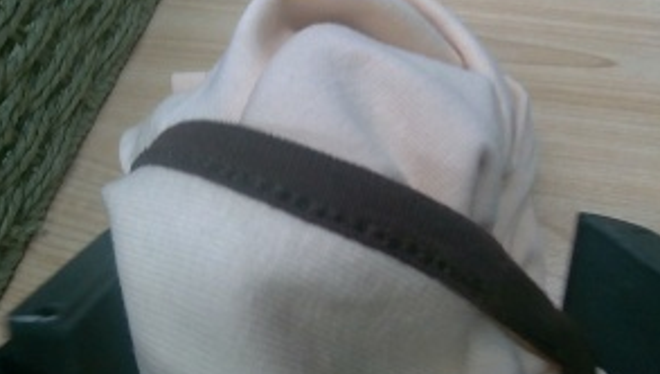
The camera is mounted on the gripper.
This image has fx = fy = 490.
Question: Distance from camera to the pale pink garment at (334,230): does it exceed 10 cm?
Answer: no

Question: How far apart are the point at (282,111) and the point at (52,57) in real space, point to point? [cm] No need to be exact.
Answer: 12 cm

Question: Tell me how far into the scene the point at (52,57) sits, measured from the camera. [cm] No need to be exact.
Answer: 15 cm

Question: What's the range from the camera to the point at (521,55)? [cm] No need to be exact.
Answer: 17 cm

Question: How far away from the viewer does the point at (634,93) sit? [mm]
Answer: 154 mm

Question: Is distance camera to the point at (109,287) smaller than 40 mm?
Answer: no

